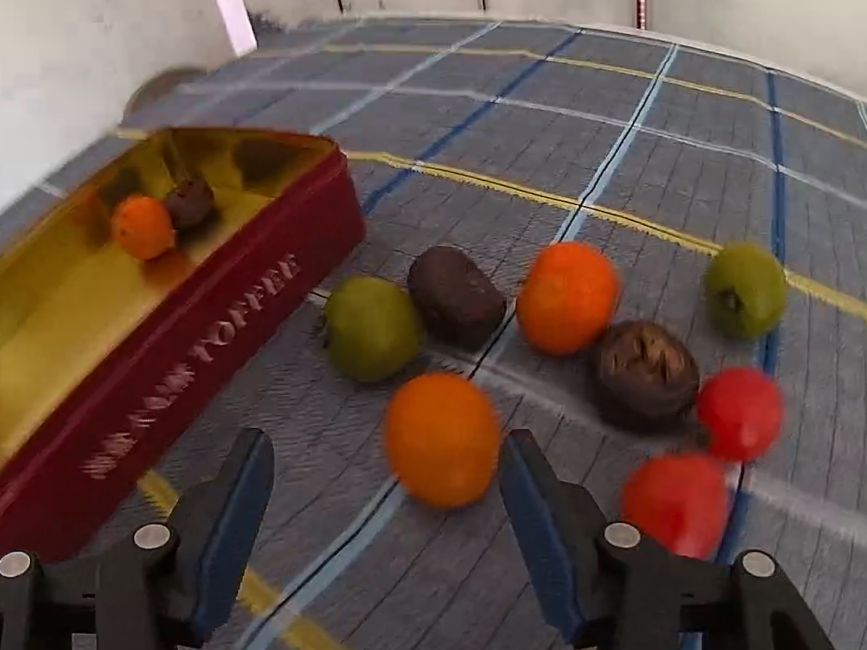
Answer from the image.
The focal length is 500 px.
[request] If a cursor that belongs on the green fruit at [371, 318] sat on the wrinkled dark brown fruit at [644, 376] instead, which way would it be off, right or left?
[reply] right
[request] Which direction, right or left as seen in the image, should the green fruit at [371, 318] be nudged to get it closer to the wrinkled dark brown fruit at [644, 376]?
[reply] right
[request] Ranking the objects by how close they appear to the image's bottom edge, closest first, does the orange fruit at [438, 427] rank above the green fruit at [371, 318]?
[reply] yes
